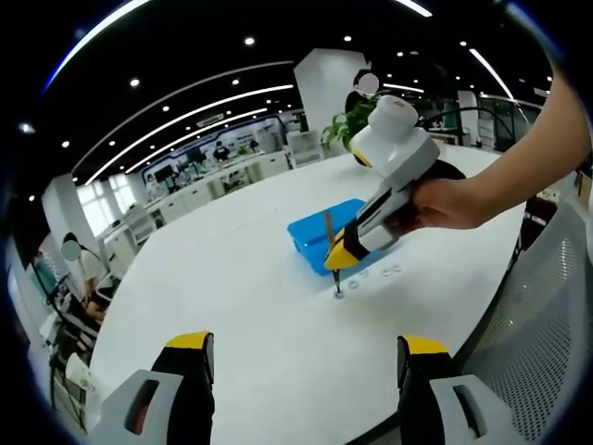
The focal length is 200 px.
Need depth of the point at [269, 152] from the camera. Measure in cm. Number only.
324.0
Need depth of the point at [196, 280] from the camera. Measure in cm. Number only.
38.4
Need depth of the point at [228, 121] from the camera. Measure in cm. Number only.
419.0
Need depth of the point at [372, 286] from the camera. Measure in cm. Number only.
26.9
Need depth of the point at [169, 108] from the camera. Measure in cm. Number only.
270.1
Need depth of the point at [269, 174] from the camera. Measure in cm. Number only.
265.3
